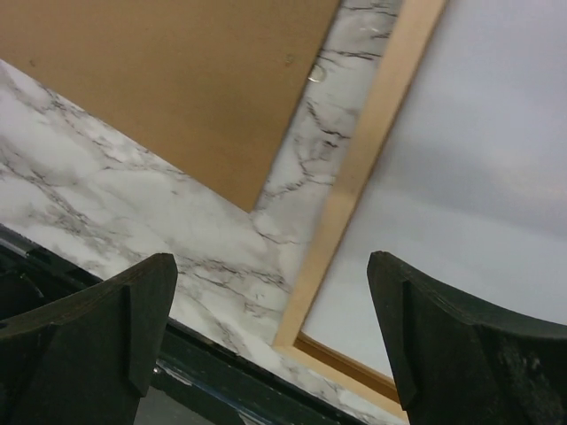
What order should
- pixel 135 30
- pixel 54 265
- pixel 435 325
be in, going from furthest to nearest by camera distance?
pixel 54 265 → pixel 135 30 → pixel 435 325

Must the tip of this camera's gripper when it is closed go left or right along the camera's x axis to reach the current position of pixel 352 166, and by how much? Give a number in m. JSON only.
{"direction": "right", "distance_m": 0.039}

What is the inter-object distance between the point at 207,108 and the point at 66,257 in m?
0.274

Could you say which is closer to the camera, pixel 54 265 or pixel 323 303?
pixel 323 303

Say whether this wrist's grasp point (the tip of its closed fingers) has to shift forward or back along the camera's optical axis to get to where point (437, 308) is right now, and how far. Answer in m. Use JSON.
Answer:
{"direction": "back", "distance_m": 0.064}

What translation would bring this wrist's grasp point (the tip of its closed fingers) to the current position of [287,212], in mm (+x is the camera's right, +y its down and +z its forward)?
(7, -21, 80)

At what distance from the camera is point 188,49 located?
19.9 centimetres

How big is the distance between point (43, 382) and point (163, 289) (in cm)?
6.5

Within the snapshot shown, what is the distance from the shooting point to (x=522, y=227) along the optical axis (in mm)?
174

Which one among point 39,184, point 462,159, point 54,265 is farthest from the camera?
point 54,265

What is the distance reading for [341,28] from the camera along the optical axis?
0.165 meters

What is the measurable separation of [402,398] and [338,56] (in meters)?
0.151

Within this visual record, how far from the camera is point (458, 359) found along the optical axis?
0.244 ft

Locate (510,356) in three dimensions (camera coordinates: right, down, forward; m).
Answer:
(0.037, 0.024, 0.057)

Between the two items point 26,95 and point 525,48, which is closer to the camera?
point 525,48

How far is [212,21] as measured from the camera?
186 millimetres

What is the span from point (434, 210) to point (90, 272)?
0.347 meters

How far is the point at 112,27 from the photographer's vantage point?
0.213 meters

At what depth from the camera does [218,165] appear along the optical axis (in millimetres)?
231

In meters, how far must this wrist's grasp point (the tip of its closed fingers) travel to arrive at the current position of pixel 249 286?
0.136

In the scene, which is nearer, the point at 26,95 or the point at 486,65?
the point at 486,65

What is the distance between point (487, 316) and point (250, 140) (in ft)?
0.543

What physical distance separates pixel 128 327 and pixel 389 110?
13.3cm

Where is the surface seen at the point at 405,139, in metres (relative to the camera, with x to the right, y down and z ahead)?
(0.061, -0.038, 0.178)

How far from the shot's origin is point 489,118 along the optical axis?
0.158 meters

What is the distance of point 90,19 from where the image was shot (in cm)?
21.7

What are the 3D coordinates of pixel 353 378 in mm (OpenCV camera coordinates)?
(50, 120, 253)
